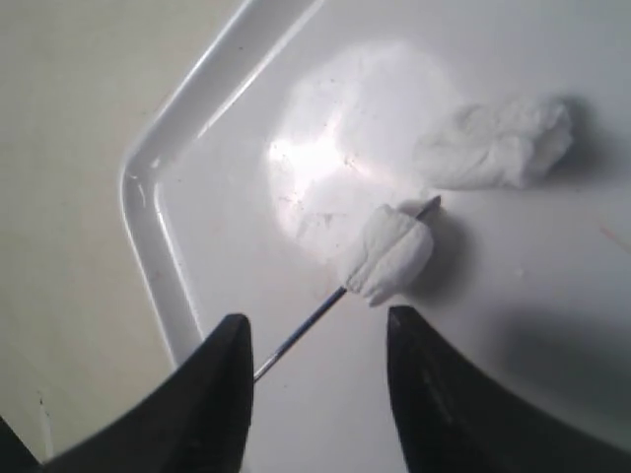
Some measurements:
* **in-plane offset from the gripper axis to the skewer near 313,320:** left by 0.1 inches, down by 0.9 inches
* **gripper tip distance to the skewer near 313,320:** 2.1 inches
